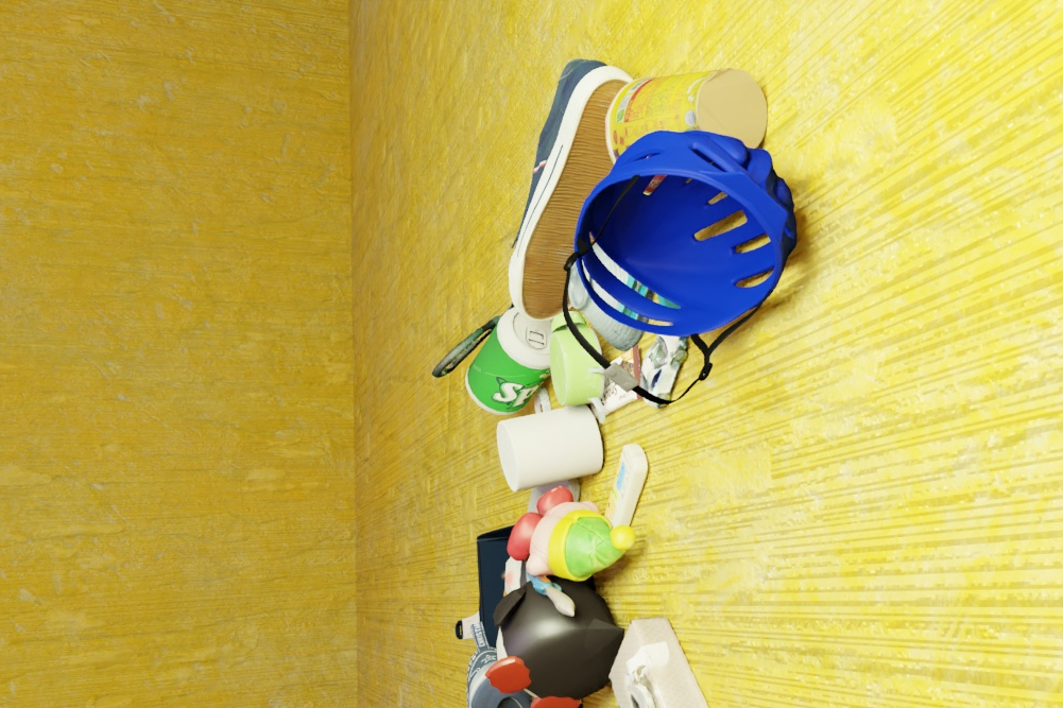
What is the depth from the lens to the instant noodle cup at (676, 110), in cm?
79.6
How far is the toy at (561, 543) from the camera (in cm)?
97.7
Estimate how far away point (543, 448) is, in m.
1.05
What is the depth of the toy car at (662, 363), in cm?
90.8
